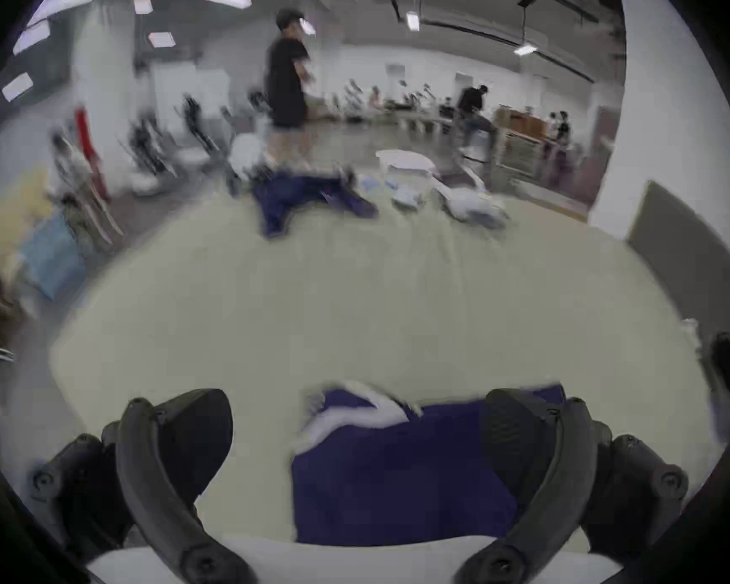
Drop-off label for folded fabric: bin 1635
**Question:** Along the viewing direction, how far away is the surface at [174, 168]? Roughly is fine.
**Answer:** 2255 millimetres.

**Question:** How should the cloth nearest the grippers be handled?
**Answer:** Pinch it gently by its edges or corners and lift slowly so it doesn't bunch up.

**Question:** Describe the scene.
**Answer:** Two black grippers are above a pale work surface with dark blue fabric lying close to them. More dark and white items sit at the far end of the surface. Behind it is a large room with several people and hanging lights.

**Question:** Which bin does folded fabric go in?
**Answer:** Bin 1635

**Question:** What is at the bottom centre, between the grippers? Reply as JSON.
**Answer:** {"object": "dark blue cloth with a white part"}

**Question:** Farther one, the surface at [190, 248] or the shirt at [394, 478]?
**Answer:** The surface at [190, 248].

